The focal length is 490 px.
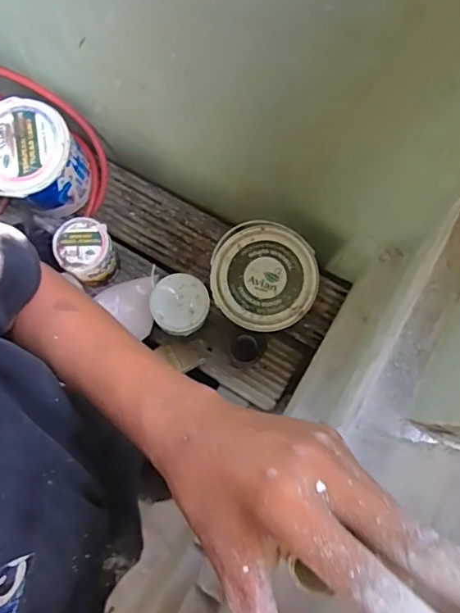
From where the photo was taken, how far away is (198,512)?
245 mm

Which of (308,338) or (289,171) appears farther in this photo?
(308,338)

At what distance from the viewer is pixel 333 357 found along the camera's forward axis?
81.8cm

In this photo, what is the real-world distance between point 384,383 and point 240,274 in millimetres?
425

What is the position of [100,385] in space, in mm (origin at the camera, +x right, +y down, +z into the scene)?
(-88, 53, 325)

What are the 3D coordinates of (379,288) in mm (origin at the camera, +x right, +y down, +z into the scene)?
(236, -31, 826)

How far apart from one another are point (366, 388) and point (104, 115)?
768 millimetres

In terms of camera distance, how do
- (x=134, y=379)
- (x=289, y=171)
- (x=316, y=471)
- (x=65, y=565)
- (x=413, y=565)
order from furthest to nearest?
(x=289, y=171) > (x=65, y=565) > (x=134, y=379) > (x=316, y=471) > (x=413, y=565)

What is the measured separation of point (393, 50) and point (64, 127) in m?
0.644

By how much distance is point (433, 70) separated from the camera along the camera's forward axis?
489mm

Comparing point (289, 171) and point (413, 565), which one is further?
point (289, 171)

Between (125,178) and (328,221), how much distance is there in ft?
1.593

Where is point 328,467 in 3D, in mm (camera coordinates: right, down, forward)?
(41, 70, 222)

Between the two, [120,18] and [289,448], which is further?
[120,18]

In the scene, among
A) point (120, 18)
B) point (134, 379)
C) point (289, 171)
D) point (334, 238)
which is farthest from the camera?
point (334, 238)

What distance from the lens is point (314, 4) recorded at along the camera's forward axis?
0.520m

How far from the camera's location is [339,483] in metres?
0.218

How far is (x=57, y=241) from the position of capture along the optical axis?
0.933 m

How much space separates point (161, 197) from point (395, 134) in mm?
626

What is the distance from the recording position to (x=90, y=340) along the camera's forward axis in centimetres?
35.3

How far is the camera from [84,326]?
1.193ft

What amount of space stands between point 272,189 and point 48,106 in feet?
1.537

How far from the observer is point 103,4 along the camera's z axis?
69.0 centimetres
